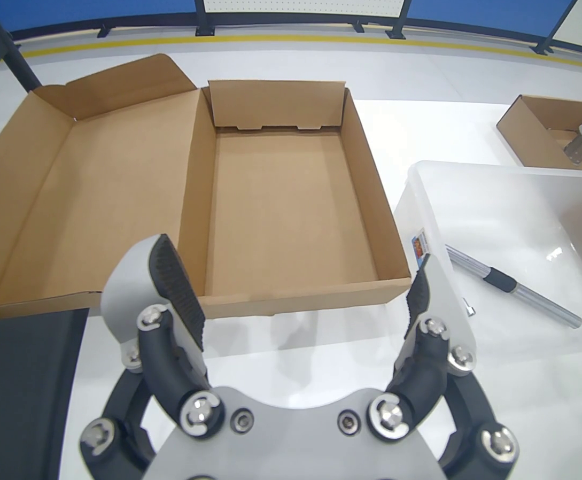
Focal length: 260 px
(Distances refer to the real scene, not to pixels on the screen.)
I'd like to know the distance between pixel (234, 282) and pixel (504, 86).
Approx. 2008 millimetres.
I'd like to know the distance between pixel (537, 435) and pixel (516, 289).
Approx. 154 millimetres.
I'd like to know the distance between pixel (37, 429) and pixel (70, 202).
Approx. 228 millimetres.
